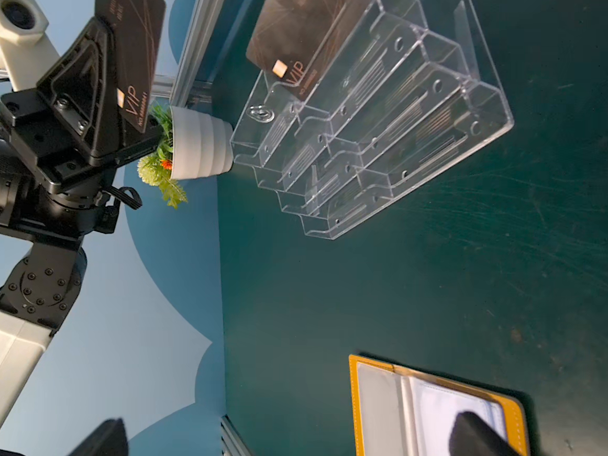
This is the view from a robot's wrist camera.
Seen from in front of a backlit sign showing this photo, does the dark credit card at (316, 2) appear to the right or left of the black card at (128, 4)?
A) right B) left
A
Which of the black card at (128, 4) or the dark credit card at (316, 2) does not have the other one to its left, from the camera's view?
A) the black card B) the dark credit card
A
